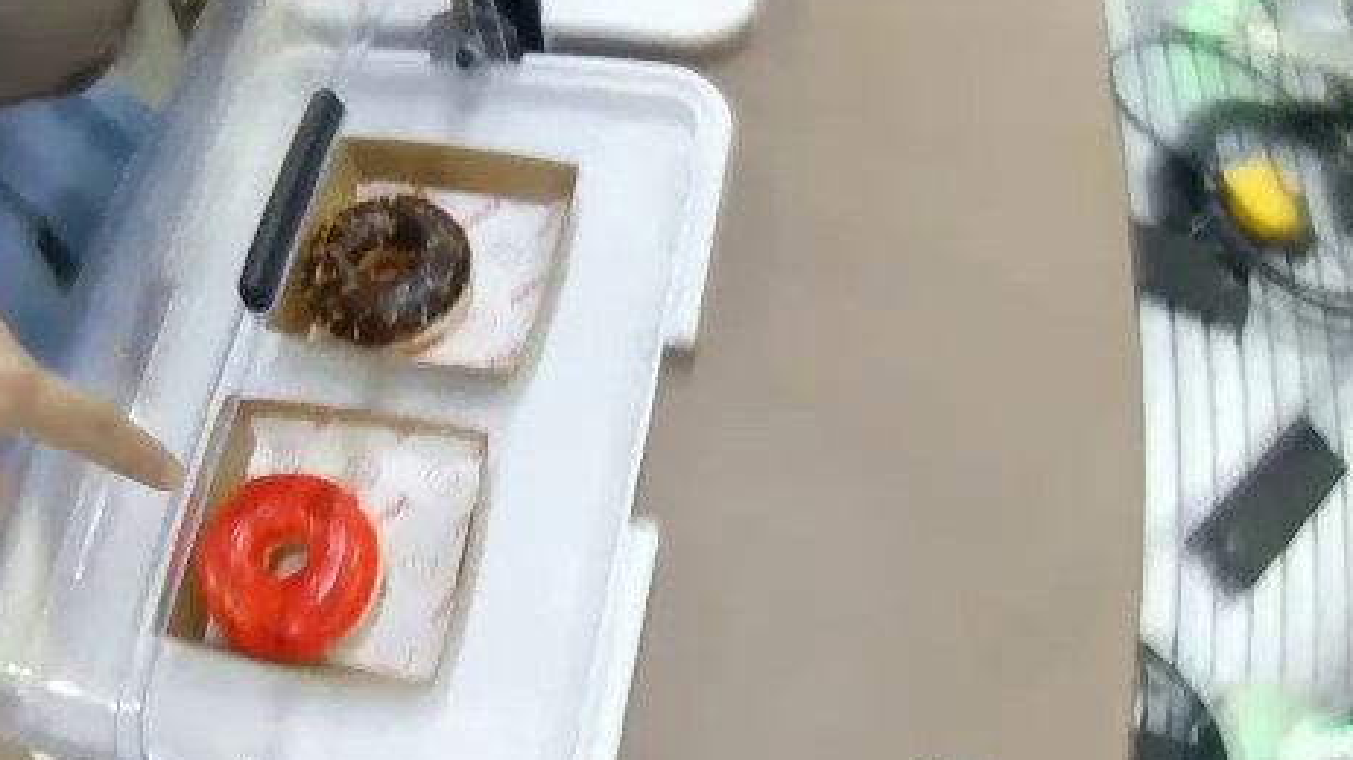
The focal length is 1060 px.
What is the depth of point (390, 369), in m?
0.546
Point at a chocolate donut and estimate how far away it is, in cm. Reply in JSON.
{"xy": [390, 264], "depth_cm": 54.5}
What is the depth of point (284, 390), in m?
0.554
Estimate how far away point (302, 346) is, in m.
0.556
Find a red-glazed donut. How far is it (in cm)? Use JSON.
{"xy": [290, 548], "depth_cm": 50.9}
